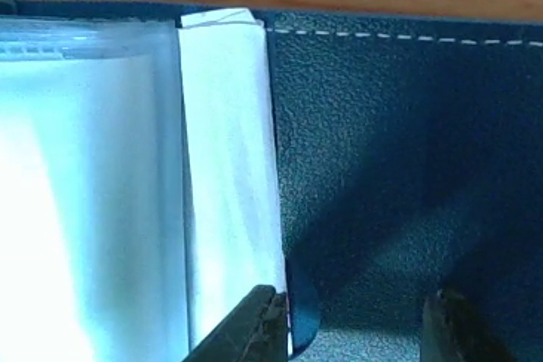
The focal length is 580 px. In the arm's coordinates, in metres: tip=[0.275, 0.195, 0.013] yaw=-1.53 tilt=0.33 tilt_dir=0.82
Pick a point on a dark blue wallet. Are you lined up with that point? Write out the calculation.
Dark blue wallet: pixel (493, 160)
Spot straight below the gripper: (362, 309)
Gap right in the image ≈ 0.020 m
Gap up in the image ≈ 0.027 m
Image right, in the arm's axes = (cos(yaw), sin(yaw)) = (cos(-1.53), sin(-1.53)) = (0.041, -0.999)
Image up, in the arm's axes = (-sin(yaw), cos(yaw)) = (0.999, 0.041)
Move = gap right * image right + gap up * image up = 0.020 * (0.041, -0.999) + 0.027 * (0.999, 0.041) = (0.028, -0.019) m
New position = tip + move = (0.275, 0.195) + (0.028, -0.019) = (0.303, 0.176) m
Distance to move = sqrt(0.028^2 + (-0.019)^2) = 0.034 m
Lined up (within 0.02 m)? 0.034 >= 0.02, so no
